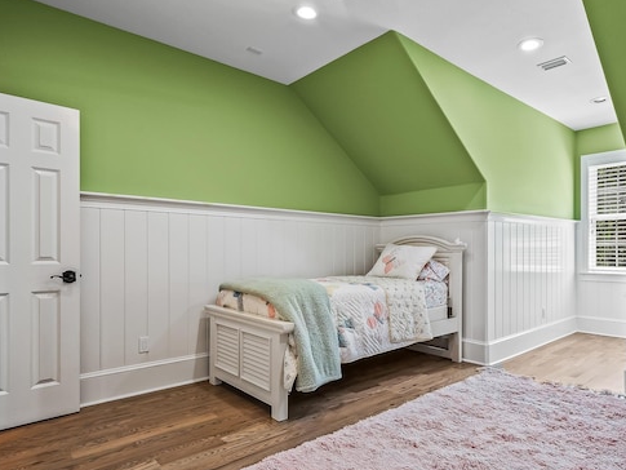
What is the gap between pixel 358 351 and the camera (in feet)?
9.35

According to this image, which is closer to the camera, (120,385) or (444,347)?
(120,385)

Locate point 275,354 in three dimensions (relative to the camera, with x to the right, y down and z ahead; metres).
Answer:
(-0.22, 0.71, 2.52)

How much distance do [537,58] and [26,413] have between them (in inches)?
168

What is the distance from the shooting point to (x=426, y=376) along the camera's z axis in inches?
132

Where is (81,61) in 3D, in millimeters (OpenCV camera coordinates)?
(-1527, -1150, 2895)

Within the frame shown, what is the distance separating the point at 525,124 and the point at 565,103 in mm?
419

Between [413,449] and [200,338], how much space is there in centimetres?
186

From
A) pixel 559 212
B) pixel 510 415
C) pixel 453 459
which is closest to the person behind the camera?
pixel 453 459

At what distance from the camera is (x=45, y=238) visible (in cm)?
258

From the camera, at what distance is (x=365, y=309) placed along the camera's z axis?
9.83ft

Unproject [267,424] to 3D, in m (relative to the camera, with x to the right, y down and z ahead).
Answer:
(-0.26, 1.09, 2.46)

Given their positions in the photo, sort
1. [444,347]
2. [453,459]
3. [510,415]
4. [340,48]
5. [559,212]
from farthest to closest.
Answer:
[559,212] → [444,347] → [340,48] → [510,415] → [453,459]

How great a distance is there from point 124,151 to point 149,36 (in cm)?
87

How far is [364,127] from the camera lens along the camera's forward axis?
404 centimetres

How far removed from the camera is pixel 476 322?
3.74 meters

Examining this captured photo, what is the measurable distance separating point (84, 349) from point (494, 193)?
11.6 feet

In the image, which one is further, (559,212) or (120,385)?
(559,212)

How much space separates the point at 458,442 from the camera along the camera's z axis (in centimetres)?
217

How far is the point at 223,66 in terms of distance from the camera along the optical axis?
3558mm

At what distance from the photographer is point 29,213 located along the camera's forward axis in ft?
8.29

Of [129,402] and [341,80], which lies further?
[341,80]

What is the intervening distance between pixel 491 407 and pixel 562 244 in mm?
2991
